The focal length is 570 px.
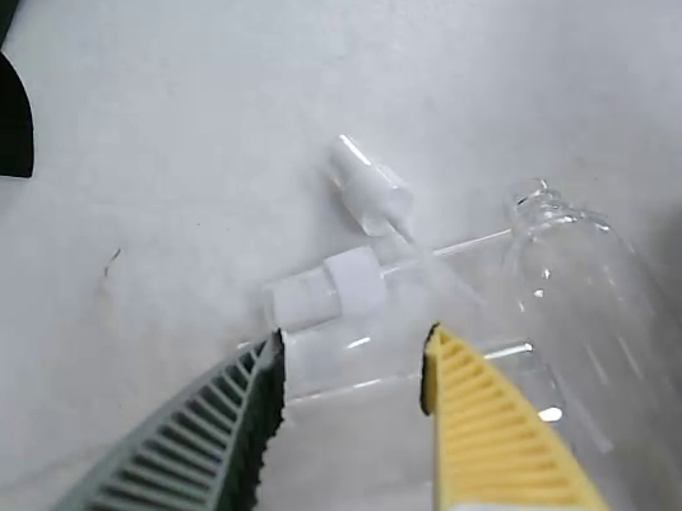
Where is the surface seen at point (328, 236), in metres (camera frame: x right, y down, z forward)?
(-0.005, -0.008, 0.229)

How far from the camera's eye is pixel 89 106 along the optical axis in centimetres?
27.8

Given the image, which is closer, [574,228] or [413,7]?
[574,228]

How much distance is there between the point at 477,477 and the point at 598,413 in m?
0.117

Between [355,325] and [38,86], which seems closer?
[355,325]

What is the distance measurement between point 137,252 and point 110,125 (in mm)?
77

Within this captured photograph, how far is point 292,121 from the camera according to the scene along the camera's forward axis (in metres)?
0.264

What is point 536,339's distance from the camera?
0.202m

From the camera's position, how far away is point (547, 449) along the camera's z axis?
0.095 m

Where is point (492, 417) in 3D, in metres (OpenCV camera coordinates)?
(0.027, 0.028, 0.104)

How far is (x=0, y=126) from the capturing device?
250 mm

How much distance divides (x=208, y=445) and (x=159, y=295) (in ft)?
0.449

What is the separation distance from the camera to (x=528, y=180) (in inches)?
9.35

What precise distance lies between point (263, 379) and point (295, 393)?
0.275ft

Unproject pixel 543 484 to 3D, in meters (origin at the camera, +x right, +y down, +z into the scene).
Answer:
(0.030, 0.033, 0.086)

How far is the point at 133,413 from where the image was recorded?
7.74 inches

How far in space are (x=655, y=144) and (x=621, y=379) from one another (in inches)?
4.22

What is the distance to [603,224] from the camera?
0.224 metres

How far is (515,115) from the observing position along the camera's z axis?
25.7cm

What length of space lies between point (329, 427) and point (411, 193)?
0.328ft
